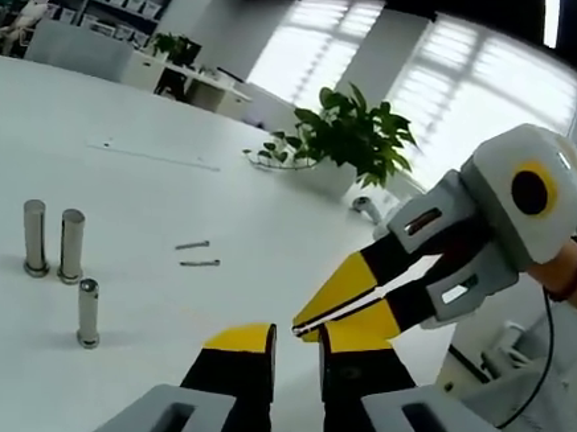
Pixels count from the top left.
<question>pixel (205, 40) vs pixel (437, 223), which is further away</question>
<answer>Pixel (205, 40).</answer>
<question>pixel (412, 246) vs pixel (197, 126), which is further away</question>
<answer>Pixel (197, 126).</answer>
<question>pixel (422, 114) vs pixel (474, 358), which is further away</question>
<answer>Pixel (422, 114).</answer>
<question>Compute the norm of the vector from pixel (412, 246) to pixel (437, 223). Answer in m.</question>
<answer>Around 0.021 meters.</answer>
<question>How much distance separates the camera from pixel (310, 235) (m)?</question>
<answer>Around 0.547 meters.</answer>
